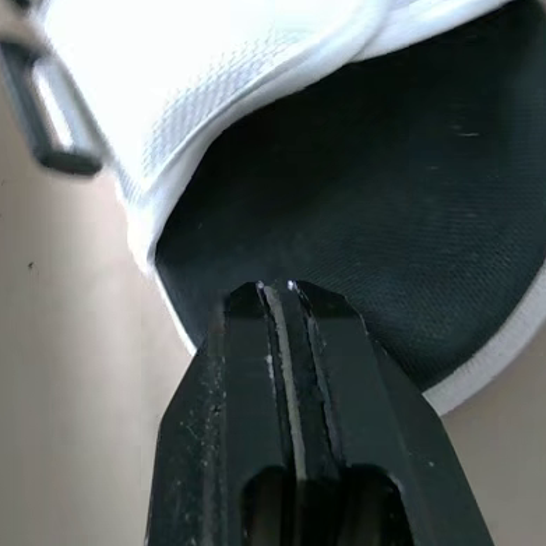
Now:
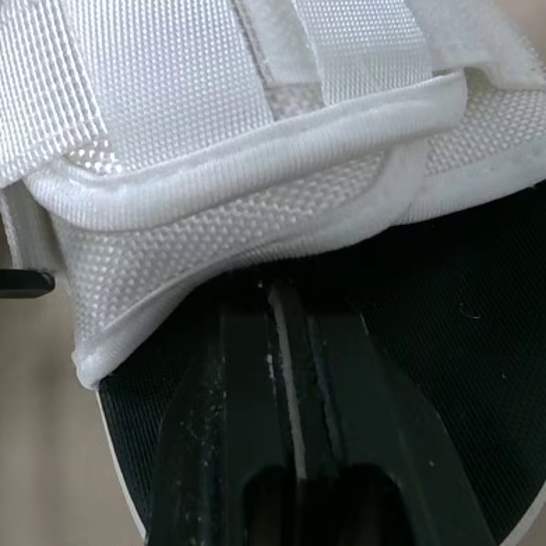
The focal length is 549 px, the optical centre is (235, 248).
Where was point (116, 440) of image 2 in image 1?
[168, 277]
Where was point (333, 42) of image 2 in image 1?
out of view
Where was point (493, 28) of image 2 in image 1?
out of view
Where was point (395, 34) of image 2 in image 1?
out of view
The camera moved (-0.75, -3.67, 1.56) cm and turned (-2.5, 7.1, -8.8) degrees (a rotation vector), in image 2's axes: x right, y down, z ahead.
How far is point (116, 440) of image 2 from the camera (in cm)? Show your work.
Match in image 1: (168, 277)
Lens distortion: small
With the camera's turn undone = (168, 277) rotated by (2.5, -7.1, 8.8) degrees = (96, 237)
Parallax in y = 237 - 440 = -203 px
Pixels from centre = 237 - 248 = -11 px
Depth = (focal length * move down - pixels from centre * move ahead) / parallax = (549 * (-3.67) - (-11) * 1.56) / (-203) = (-2014.83 - (-17.16)) / (-203) = -1997.67 / (-203) = 9.8 cm
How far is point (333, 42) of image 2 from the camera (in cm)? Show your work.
Match in image 1: out of view, so can't triangulate
Depth ~ 8.0 cm
